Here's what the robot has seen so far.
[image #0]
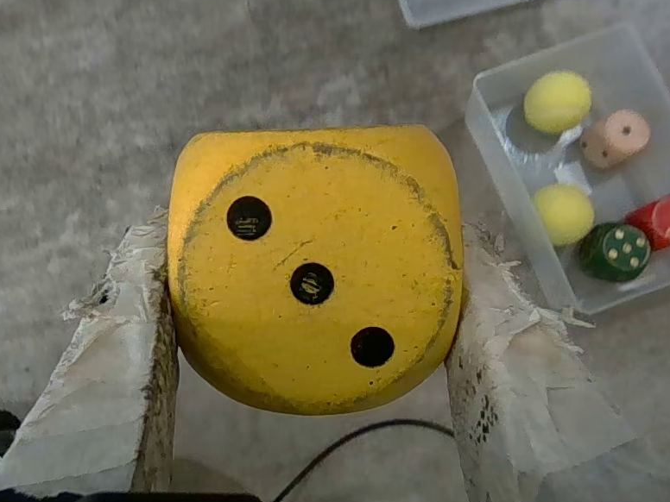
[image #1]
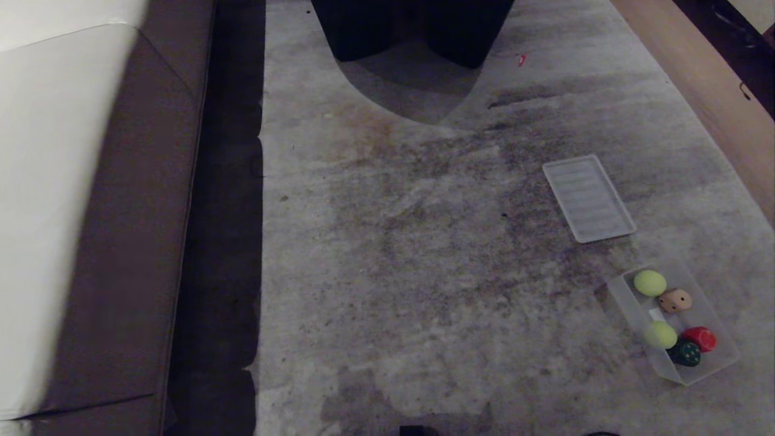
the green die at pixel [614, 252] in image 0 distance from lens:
589 mm
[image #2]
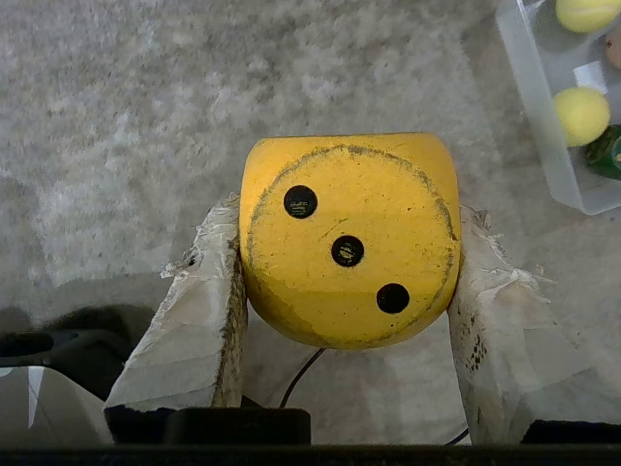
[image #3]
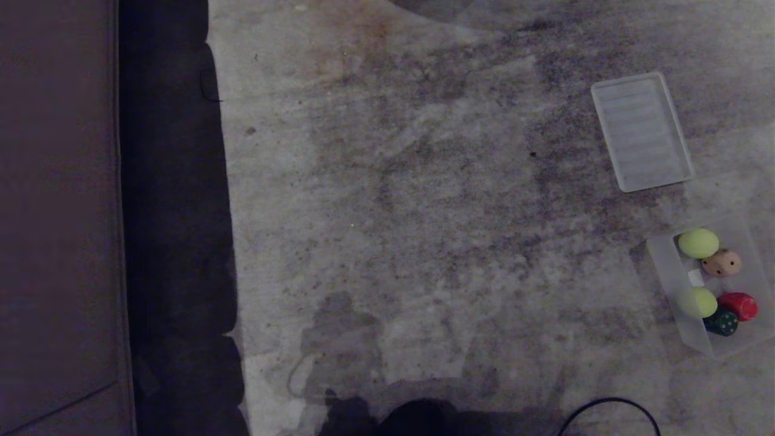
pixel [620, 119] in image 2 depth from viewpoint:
489 mm
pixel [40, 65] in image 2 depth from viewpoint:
522 mm
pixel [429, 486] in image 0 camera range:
586 mm
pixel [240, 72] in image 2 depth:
510 mm
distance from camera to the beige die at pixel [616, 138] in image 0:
613 mm
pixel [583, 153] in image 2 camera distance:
487 mm
